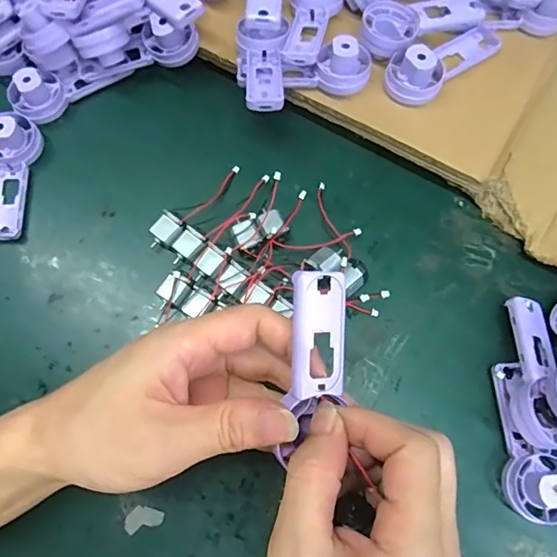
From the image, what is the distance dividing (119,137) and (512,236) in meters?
0.299

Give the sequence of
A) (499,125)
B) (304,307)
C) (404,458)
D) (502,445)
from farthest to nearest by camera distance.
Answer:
(499,125)
(502,445)
(304,307)
(404,458)

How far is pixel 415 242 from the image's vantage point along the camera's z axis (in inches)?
13.62

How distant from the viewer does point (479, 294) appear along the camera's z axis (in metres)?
0.334

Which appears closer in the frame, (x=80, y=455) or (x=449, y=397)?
(x=80, y=455)

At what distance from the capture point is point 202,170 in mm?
355

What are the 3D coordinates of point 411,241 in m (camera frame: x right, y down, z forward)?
(0.096, -0.026, 0.347)

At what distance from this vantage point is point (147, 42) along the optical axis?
13.96 inches

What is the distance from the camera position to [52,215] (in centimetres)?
34.6

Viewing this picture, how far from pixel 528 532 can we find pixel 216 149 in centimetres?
32.5

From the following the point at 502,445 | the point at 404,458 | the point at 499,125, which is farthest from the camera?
the point at 499,125

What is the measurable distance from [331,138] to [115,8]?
0.580 ft

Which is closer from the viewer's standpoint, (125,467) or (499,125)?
(125,467)

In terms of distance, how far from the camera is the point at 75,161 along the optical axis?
35.9cm

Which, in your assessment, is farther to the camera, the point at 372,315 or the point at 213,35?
the point at 213,35

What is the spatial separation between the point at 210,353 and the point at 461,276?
203mm

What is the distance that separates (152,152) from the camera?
1.181ft

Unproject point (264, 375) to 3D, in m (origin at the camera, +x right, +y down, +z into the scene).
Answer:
(-0.007, 0.049, 0.241)

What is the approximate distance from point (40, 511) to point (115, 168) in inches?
9.14

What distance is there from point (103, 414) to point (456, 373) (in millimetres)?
225

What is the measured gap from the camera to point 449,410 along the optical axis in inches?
12.26

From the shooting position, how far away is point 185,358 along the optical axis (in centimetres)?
21.1

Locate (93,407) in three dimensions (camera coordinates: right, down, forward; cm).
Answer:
(-7.8, 5.4, 20.3)
